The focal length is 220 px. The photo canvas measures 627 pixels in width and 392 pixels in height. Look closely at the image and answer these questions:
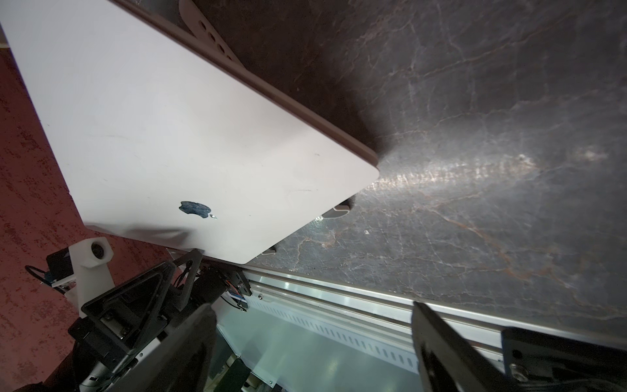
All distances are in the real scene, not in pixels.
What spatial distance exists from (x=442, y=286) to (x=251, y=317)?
50.2 cm

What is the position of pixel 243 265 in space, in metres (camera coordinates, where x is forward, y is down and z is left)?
(0.451, 0.138, 0.137)

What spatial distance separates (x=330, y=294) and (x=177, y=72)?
0.31 m

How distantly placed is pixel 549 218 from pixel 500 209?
0.083 ft

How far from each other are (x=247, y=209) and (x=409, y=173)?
15.9 cm

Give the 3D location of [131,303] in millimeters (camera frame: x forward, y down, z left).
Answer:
(235, 111, 191)

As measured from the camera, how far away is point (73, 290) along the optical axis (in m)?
0.25

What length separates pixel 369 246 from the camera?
0.24 metres

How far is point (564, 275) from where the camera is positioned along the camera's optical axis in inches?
6.10

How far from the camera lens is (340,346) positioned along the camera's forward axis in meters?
0.38

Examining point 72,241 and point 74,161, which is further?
point 72,241

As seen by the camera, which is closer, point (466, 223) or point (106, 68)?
point (106, 68)

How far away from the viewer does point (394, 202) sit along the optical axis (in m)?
0.20

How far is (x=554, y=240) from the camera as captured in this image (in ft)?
0.49

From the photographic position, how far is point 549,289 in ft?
0.54

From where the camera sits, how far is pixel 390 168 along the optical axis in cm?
18.7

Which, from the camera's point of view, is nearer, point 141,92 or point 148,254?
point 141,92

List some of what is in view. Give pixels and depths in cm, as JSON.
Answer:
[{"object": "white stand", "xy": [205, 29], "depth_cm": 21.7}]
